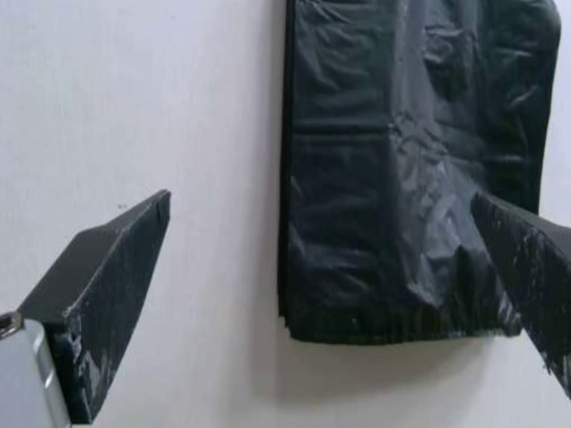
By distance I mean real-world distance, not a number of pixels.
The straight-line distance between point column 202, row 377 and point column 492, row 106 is 36 cm.
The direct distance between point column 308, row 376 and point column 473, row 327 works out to 18 cm.
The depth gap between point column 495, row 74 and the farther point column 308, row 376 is 6 cm.
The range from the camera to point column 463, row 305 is 35 cm.
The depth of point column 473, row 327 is 36 cm.
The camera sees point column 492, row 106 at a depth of 35 cm.
